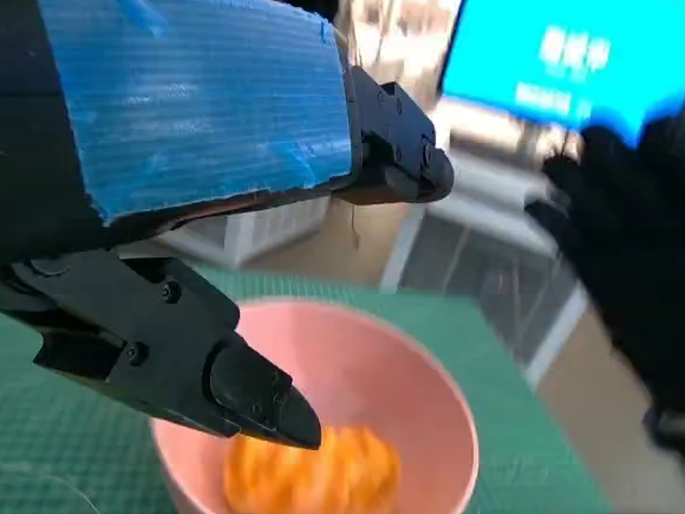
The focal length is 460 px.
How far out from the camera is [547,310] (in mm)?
1416

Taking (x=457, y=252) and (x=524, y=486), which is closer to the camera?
(x=524, y=486)

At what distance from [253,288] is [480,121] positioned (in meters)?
1.170

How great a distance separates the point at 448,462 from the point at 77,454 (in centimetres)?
24.8

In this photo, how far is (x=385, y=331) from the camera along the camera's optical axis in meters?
0.371

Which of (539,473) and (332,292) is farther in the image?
(332,292)

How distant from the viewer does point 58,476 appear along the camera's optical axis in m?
0.296

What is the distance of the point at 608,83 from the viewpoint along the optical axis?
3.668ft

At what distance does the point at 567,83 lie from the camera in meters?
1.147

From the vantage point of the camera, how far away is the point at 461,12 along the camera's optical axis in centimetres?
115.4

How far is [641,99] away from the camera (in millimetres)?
1108

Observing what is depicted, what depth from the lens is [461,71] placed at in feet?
3.984

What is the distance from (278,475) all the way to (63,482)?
138 mm

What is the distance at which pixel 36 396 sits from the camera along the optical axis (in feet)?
1.122

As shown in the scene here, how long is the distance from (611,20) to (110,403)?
1.266 metres

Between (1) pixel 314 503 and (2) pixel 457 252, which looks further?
(2) pixel 457 252

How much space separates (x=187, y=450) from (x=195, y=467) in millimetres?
15

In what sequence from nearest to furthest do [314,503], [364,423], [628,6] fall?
[314,503], [364,423], [628,6]

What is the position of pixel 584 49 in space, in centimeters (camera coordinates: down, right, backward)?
(-50.7, 58.9, -110.5)

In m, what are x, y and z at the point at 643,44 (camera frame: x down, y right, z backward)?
(-0.501, 0.708, -1.063)

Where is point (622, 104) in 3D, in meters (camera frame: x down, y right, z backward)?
(-0.379, 0.698, -1.126)

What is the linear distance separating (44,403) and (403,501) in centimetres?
26.6

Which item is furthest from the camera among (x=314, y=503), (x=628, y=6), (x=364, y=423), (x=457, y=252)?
(x=457, y=252)
